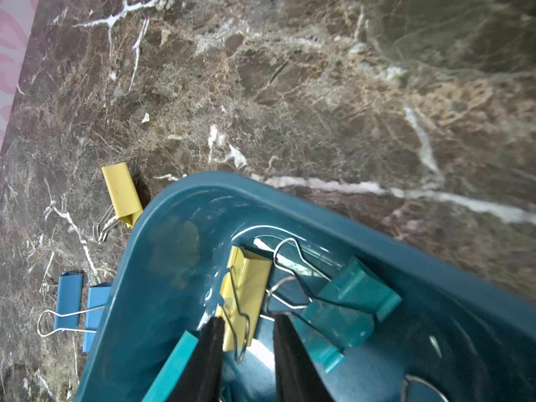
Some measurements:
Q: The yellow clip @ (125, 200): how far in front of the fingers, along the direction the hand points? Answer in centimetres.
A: around 11 cm
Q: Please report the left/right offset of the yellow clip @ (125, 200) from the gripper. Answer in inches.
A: left 4 in
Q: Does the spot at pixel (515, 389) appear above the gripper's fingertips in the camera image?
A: no
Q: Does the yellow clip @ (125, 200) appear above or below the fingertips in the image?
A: above
